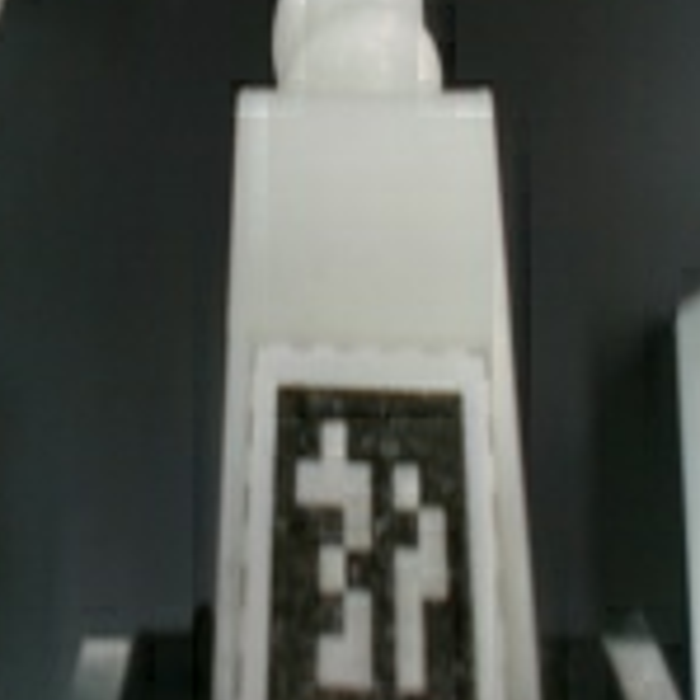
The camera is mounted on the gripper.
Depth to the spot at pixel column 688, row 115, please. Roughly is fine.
about 0.19 meters

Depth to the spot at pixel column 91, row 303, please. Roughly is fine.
about 0.18 meters

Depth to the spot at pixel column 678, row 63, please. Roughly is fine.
about 0.19 meters

